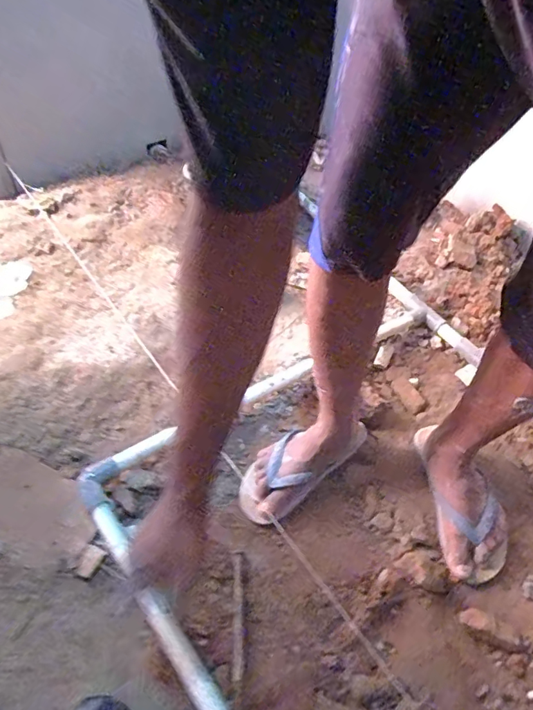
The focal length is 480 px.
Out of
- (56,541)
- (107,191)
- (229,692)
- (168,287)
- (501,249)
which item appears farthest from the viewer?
(107,191)

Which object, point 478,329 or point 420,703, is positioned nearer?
point 420,703

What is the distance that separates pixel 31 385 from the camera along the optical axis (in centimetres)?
84.0

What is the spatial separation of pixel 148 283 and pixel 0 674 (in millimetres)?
729

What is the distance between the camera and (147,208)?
4.054 ft

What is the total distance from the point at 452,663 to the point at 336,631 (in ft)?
0.51

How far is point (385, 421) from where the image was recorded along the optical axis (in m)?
0.91

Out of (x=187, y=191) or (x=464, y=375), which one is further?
(x=187, y=191)

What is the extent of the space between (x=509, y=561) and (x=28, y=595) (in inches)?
27.25

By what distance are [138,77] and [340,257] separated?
148.5 cm

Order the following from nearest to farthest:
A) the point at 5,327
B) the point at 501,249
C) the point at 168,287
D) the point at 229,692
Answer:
the point at 229,692 → the point at 5,327 → the point at 168,287 → the point at 501,249

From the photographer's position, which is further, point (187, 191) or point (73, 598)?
point (187, 191)

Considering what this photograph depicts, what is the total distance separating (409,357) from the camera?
40.04 inches

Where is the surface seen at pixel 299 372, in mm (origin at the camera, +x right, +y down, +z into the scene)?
(62, 33, 901)

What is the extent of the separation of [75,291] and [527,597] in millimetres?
984

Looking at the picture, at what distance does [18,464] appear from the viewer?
0.76 meters

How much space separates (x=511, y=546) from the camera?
0.75 meters

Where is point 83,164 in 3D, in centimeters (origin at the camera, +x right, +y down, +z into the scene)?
(-56.8, -59.0, 149.2)

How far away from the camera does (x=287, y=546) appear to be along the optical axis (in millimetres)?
726

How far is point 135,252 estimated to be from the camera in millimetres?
1141

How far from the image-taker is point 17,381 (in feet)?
2.77

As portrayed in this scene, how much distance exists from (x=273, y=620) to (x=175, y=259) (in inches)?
31.06

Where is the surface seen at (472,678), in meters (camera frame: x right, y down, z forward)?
(0.270, 0.424, 0.630)
